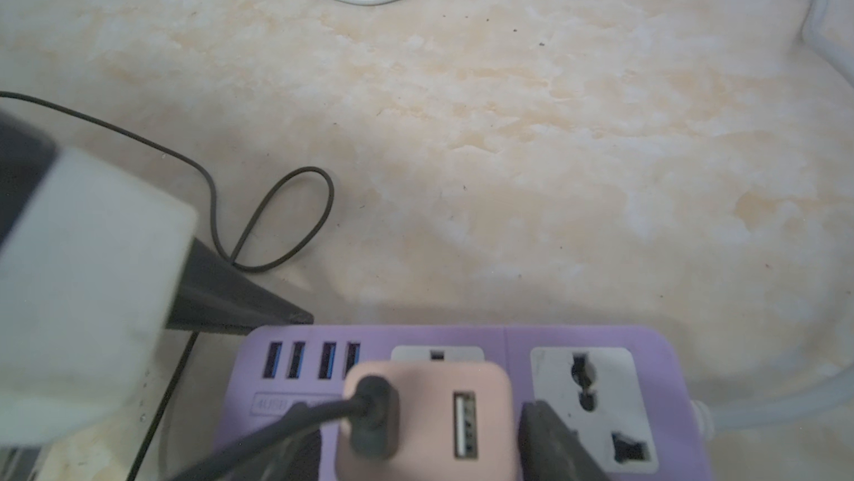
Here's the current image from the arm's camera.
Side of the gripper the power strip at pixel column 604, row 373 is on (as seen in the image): right
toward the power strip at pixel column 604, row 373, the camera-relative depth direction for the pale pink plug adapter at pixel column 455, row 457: farther
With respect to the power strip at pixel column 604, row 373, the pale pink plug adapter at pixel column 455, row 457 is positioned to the left in the frame.
